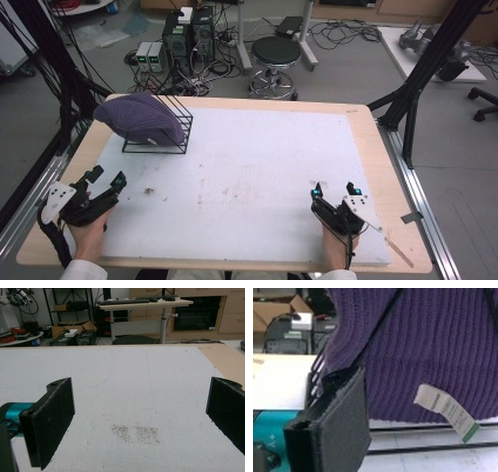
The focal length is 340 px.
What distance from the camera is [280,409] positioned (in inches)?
12.96

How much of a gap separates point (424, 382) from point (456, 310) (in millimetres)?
62

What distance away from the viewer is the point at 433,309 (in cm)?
23.5

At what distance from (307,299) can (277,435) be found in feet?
9.58

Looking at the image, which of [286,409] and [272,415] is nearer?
[272,415]

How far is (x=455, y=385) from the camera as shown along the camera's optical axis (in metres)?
0.27

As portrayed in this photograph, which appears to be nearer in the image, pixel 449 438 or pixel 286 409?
pixel 449 438

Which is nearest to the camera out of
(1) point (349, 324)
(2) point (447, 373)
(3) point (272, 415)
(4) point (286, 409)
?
(3) point (272, 415)

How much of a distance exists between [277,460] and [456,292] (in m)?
0.19

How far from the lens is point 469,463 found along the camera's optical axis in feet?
0.84

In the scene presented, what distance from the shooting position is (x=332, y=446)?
7.9cm

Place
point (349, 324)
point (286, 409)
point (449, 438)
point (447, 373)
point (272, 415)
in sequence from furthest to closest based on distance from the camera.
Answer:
point (286, 409), point (449, 438), point (447, 373), point (349, 324), point (272, 415)

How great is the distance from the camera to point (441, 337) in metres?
0.24

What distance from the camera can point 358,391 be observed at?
0.311 feet

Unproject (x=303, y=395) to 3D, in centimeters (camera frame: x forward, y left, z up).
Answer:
(35.7, 6.9, -1.5)

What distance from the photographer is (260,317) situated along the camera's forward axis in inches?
96.29

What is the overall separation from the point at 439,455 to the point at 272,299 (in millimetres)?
2582

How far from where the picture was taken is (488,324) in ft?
0.79

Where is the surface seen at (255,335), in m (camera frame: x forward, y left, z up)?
(2.502, 0.801, 0.306)

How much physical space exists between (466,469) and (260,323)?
7.884 feet

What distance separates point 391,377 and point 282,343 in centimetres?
131.1

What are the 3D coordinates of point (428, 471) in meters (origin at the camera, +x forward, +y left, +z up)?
(0.248, -0.040, -0.067)

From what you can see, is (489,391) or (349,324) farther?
(489,391)
